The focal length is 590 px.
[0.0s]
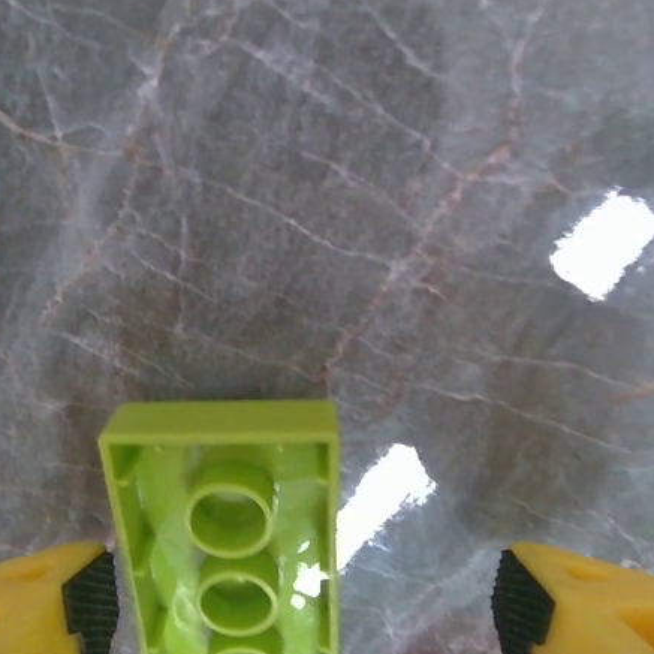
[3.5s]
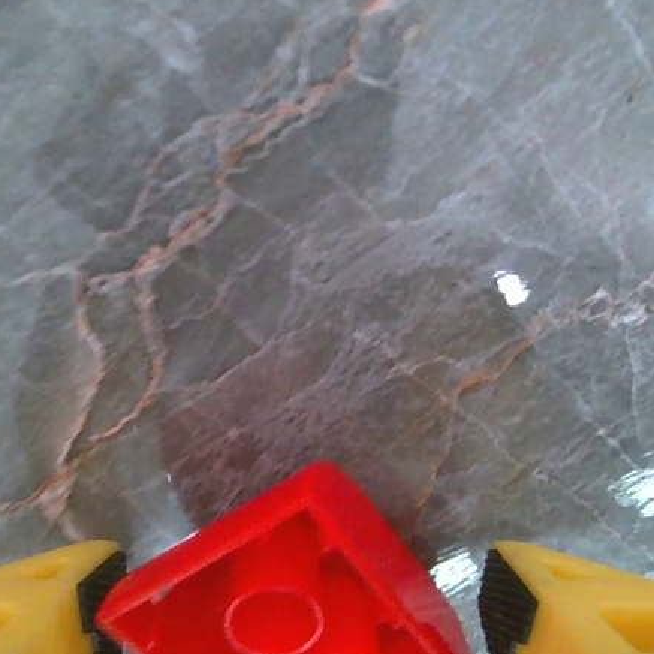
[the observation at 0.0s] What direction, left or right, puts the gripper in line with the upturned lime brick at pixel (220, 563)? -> Left
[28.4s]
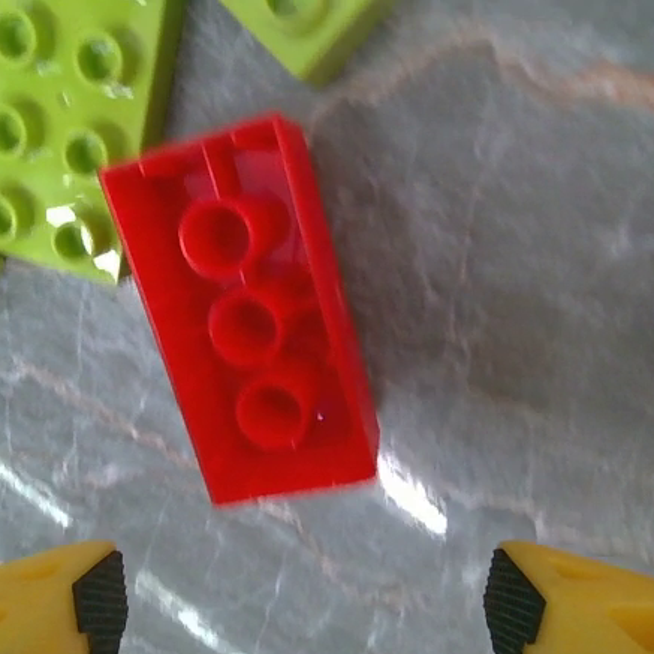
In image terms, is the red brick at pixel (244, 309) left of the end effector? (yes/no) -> Yes
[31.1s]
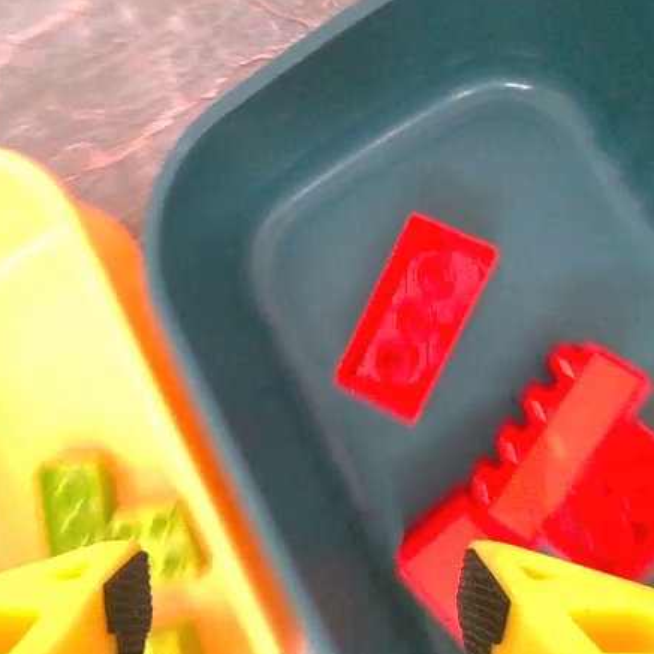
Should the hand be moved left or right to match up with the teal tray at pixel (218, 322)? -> Left
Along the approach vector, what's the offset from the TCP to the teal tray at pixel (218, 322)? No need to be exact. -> 12 cm
